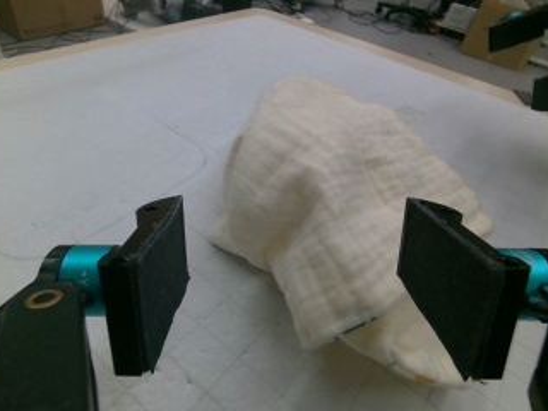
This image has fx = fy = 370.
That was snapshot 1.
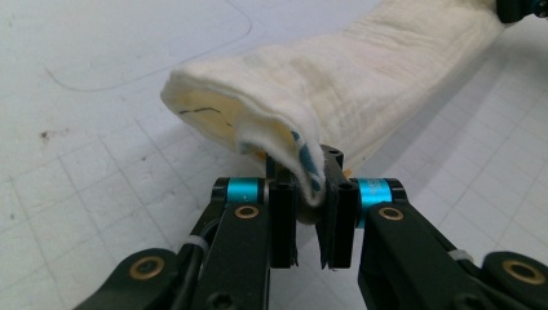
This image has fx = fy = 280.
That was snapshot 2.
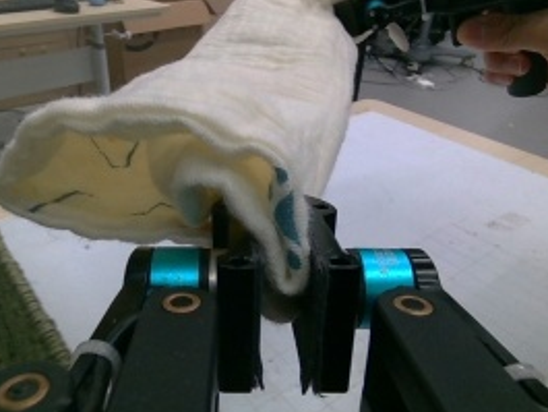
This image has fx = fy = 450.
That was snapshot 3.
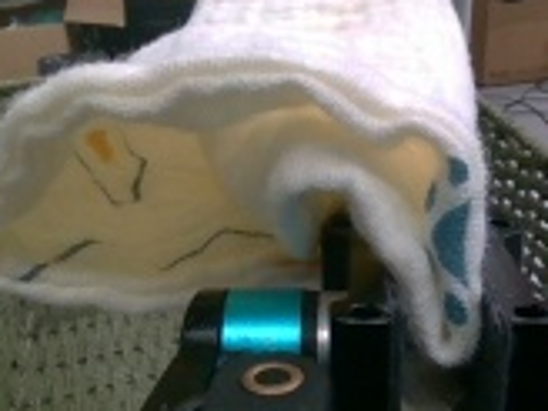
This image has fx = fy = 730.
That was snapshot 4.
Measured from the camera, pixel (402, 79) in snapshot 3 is three hundred nineteen centimetres away.
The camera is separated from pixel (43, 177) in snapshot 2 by thirteen centimetres.
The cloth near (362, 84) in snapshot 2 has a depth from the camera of fourteen centimetres.
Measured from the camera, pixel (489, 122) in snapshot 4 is thirty-six centimetres away.
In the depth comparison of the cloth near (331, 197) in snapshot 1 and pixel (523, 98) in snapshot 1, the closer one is the cloth near (331, 197) in snapshot 1.
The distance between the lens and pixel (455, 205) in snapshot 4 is nine centimetres.
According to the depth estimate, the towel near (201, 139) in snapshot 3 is ten centimetres from the camera.
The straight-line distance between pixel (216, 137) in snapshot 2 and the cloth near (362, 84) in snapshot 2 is eight centimetres.
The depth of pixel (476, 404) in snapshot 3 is five centimetres.
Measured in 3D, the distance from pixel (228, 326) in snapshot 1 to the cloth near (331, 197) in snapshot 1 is eight centimetres.
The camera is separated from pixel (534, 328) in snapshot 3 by thirty-seven centimetres.
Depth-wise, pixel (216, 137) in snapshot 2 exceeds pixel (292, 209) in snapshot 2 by four centimetres.
